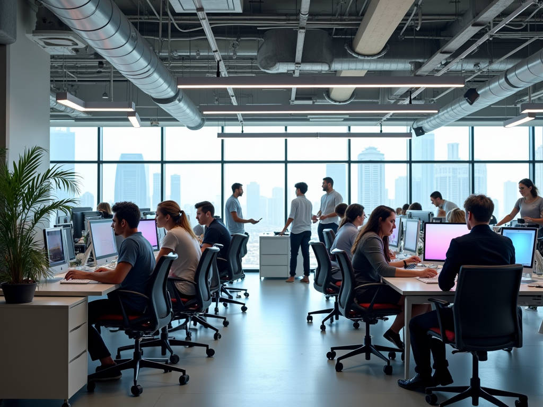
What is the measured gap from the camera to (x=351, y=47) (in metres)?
6.13

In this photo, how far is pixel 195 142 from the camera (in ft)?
35.0

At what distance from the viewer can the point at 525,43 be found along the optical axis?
6.30m

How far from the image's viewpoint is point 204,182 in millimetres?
10680

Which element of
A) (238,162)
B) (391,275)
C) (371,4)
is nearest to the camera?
(391,275)

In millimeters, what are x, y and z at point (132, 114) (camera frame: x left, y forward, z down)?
(2110, 7164, -1360)

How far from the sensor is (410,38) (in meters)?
6.57

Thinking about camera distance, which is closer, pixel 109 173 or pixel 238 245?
pixel 238 245

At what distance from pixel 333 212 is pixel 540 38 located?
13.0 ft

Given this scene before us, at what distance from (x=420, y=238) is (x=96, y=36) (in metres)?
4.11

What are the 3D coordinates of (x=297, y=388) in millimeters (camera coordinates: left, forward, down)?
(-191, 3500, 1378)

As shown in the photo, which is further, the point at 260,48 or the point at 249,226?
the point at 249,226

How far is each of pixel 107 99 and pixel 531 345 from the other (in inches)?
347

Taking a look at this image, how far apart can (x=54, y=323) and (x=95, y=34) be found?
244cm

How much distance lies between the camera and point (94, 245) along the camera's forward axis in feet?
14.1

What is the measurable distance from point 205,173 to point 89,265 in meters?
6.02

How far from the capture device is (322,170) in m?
10.8

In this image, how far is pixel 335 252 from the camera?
3.86 metres

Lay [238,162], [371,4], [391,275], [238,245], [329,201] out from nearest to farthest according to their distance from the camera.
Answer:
1. [391,275]
2. [371,4]
3. [238,245]
4. [329,201]
5. [238,162]

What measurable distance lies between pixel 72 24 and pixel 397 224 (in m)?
4.40

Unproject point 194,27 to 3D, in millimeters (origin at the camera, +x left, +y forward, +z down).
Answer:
(1092, 6664, -2496)

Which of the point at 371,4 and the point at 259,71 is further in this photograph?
the point at 259,71

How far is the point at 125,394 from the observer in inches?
133
